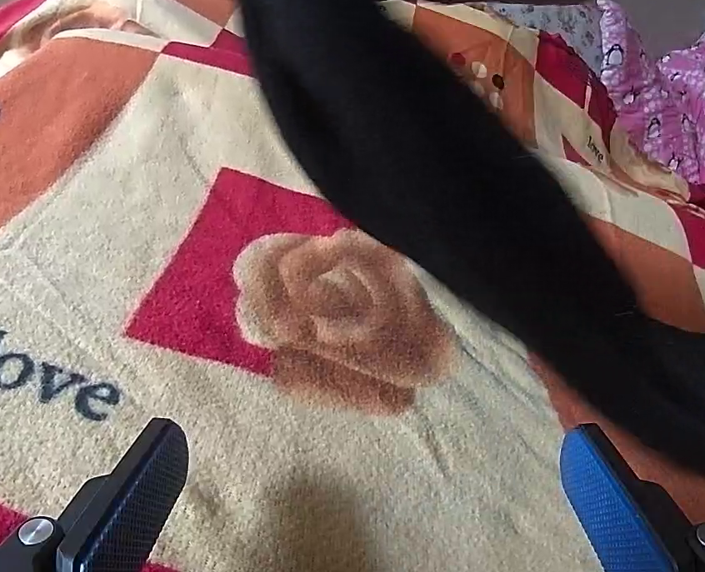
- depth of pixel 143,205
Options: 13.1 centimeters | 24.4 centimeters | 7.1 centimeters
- 24.4 centimeters
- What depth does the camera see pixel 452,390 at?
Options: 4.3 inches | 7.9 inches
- 7.9 inches
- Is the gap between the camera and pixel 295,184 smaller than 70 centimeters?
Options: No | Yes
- Yes
